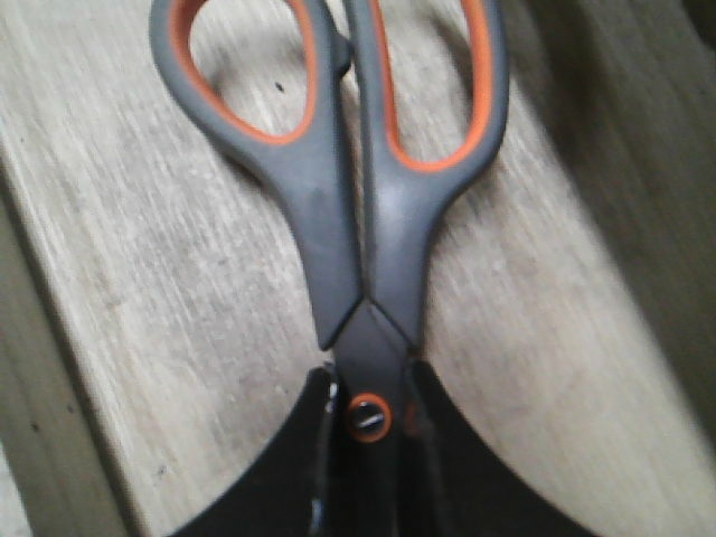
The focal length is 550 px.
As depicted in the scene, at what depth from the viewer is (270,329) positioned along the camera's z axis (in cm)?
13.8

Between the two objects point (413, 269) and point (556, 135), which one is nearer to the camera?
point (413, 269)

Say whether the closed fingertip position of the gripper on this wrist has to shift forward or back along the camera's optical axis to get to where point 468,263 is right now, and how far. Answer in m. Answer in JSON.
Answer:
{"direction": "forward", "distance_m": 0.028}

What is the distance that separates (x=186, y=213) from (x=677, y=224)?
0.437 feet

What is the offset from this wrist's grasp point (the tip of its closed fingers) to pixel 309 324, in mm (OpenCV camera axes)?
(-14, -15, 21)

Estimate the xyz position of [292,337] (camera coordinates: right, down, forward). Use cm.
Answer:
(-1.8, 2.0, 13.8)

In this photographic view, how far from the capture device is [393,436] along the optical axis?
3.37 inches

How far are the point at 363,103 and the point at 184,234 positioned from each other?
0.199 feet

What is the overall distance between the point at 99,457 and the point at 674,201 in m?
0.16

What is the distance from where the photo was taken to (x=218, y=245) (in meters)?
0.14

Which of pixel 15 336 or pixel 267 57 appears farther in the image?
pixel 267 57

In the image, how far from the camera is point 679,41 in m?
0.16

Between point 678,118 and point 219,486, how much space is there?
0.16m

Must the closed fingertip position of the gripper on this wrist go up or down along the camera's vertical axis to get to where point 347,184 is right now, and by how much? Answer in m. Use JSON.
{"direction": "up", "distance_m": 0.047}

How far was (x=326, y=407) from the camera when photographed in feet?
0.31

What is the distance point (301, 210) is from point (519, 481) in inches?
2.50

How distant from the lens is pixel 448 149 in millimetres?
150

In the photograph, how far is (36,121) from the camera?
0.14 metres

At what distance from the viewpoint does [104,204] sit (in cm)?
14.1

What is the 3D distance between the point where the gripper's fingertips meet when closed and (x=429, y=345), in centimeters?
3.0

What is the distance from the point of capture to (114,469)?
13.0 cm

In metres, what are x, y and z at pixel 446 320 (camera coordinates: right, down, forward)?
(0.022, 0.017, 0.142)

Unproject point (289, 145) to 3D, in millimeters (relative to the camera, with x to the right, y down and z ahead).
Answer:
(-15, -22, 110)

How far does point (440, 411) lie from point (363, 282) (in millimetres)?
33
